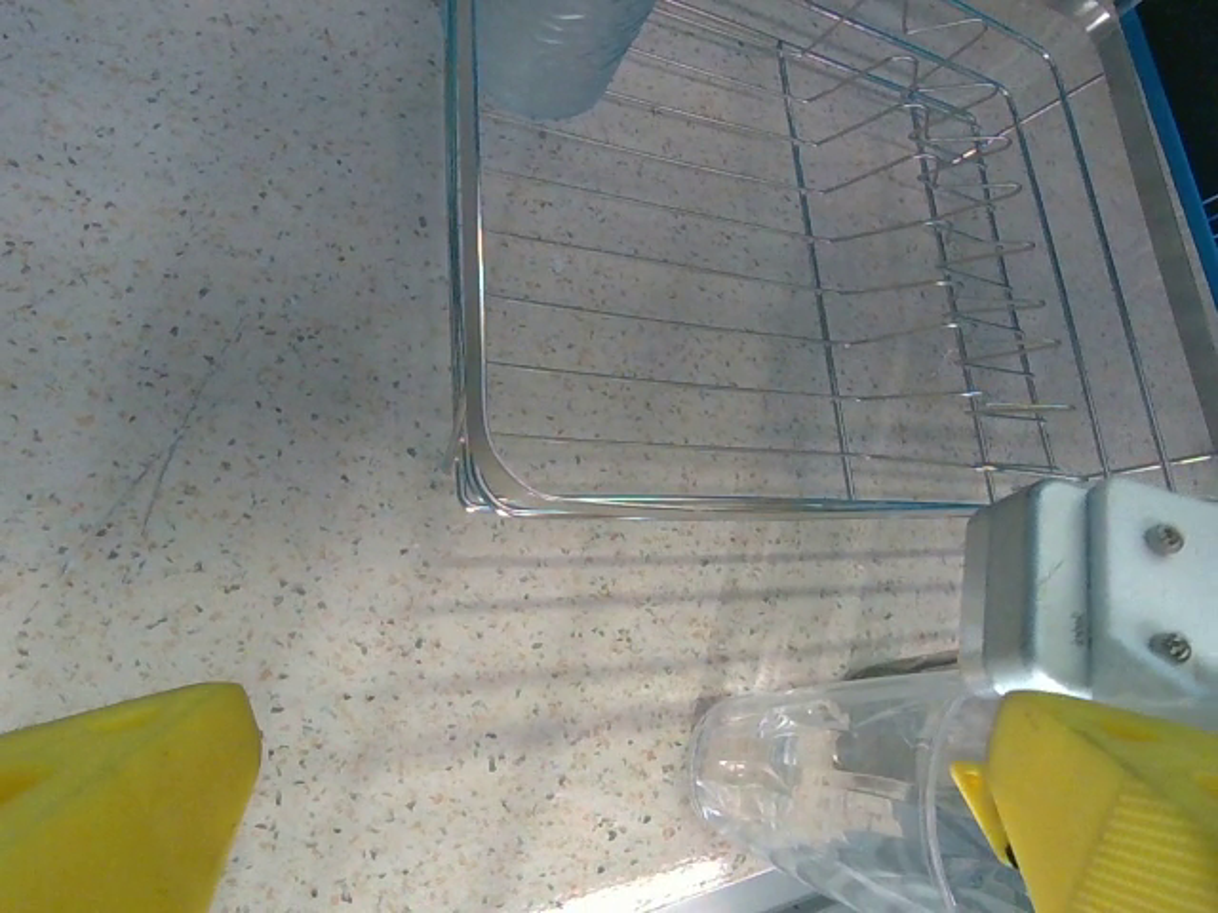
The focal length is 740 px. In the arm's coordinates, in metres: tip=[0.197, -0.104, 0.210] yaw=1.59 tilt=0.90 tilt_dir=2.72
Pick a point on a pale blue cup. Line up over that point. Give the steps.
Pale blue cup: at (554, 46)
Going straight down, the gripper lands at: (355, 702)
Error right in the image ≈ 0.041 m
Error up in the image ≈ 0.261 m
Image right, in the arm's axes = (cos(yaw), sin(yaw)) = (cos(1.59), sin(1.59)) = (-0.019, 1.000)
Image up, in the arm's axes = (-sin(yaw), cos(yaw)) = (-1.000, -0.019)
Move = error right · image right + error up · image up = 0.041 · (-0.019, 1.000) + 0.261 · (-1.000, -0.019) = (-0.262, 0.036) m
Target = tip + move = (0.197, -0.104) + (-0.262, 0.036) = (-0.065, -0.068) m
Distance to move = √((-0.262)² + 0.036²) = 0.264 m
Lined up before moving (within 0.02 m)? 0.264 ≥ 0.02, so no
